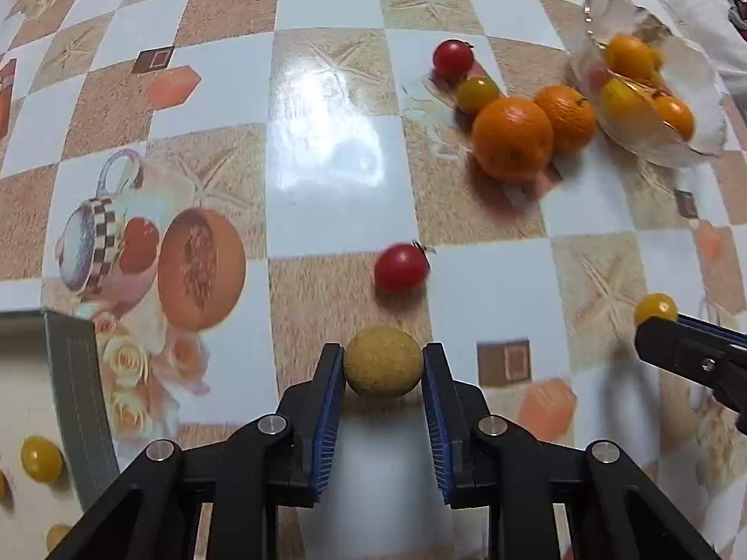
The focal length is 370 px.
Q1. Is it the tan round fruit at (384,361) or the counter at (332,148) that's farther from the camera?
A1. The farther one is the counter.

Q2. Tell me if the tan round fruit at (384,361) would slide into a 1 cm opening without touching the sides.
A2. No

